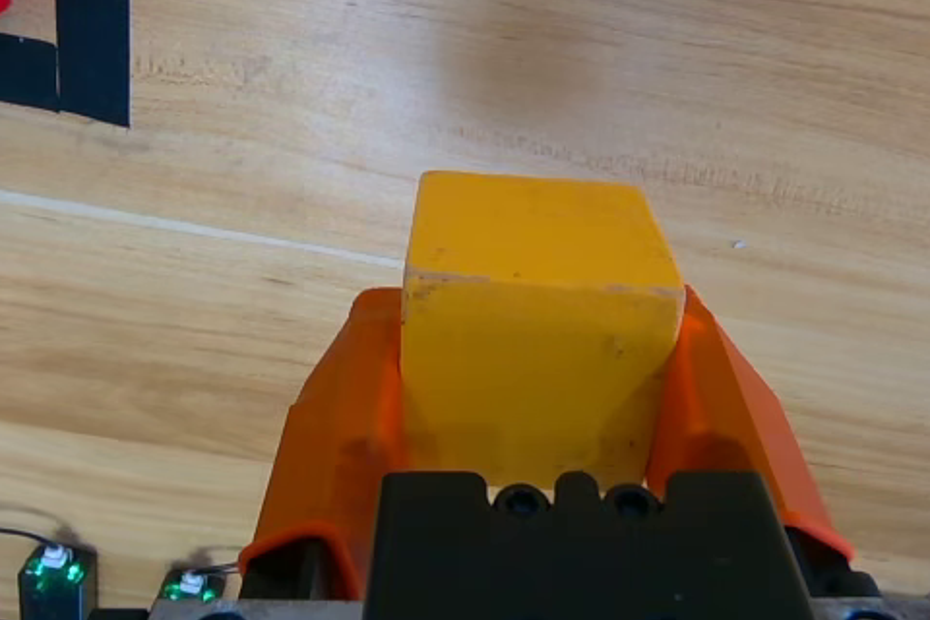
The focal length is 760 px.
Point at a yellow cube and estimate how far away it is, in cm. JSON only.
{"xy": [543, 287], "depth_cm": 11.2}
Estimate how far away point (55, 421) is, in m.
0.27
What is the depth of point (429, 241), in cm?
11.8
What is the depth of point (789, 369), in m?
0.26
